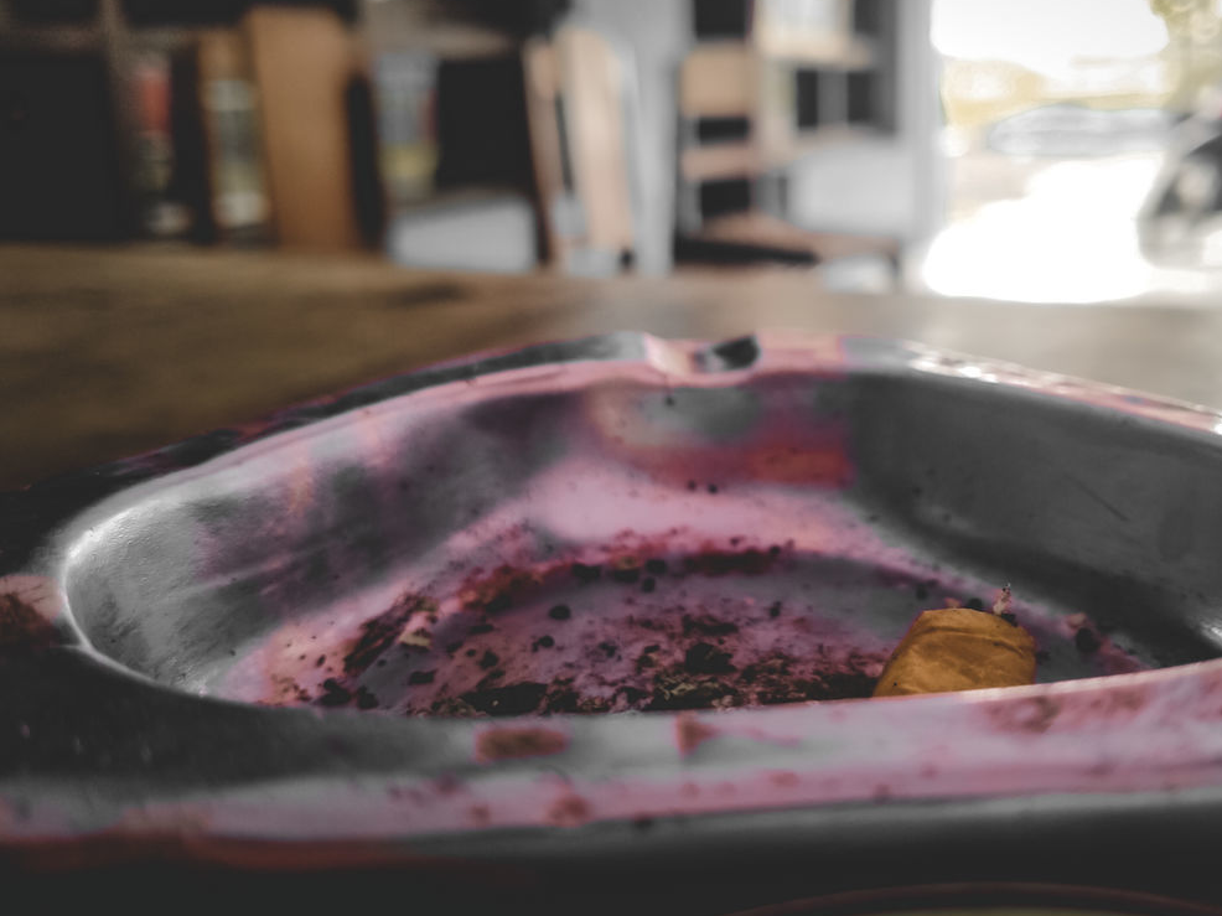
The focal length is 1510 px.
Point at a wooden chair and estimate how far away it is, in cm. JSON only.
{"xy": [312, 127], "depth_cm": 291.4}
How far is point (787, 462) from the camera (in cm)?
128.3
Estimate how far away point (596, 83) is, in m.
3.341
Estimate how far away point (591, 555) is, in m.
1.264
